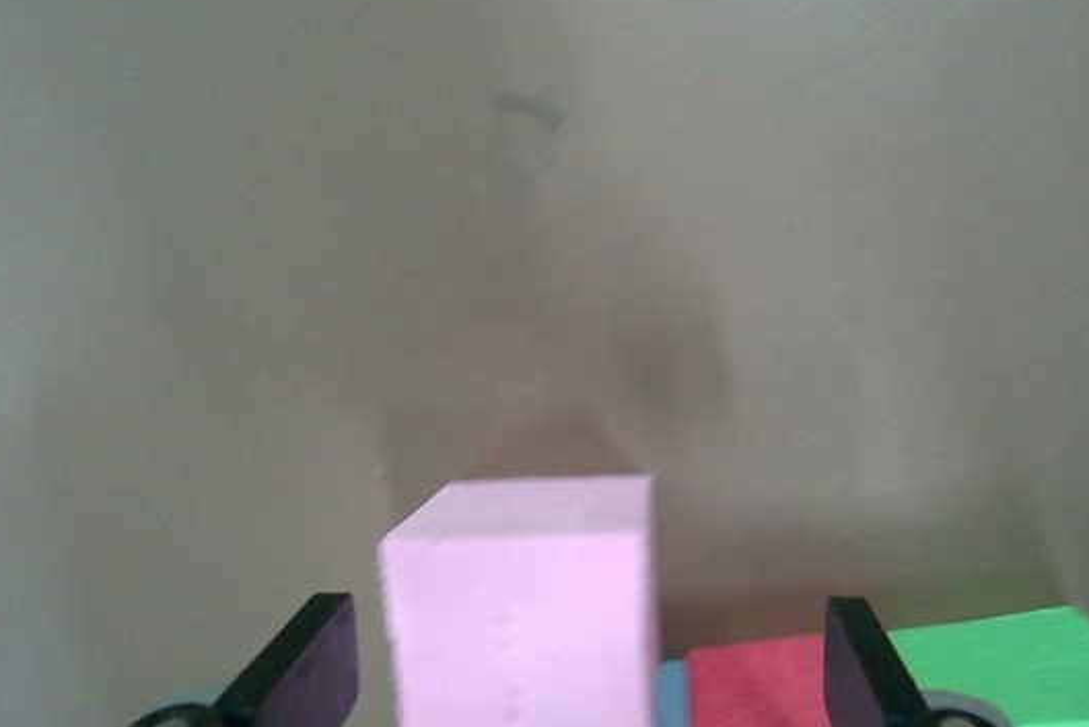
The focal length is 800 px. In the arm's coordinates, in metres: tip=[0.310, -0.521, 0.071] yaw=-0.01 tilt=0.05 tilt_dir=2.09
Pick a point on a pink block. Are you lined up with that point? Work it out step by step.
Pink block: pixel (517, 579)
Going straight down, the gripper lands at: (598, 607)
Error right in the image: about -0.019 m
Error up in the image: about 0.007 m
Image right, in the arm's axes = (cos(yaw), sin(yaw)) = (cos(-0.01), sin(-0.01)) = (1.000, -0.010)
Image up, in the arm's axes = (-sin(yaw), cos(yaw)) = (0.010, 1.000)
Move = error right * image right + error up * image up = -0.019 * (1.000, -0.010) + 0.007 * (0.010, 1.000) = (-0.019, 0.007) m
New position = tip + move = (0.310, -0.521) + (-0.019, 0.007) = (0.291, -0.514) m
Length of the move = sqrt((-0.019)^2 + 0.007^2) = 0.02025 m
Lined up (within 0.02 m)? 0.02025 >= 0.02, so no
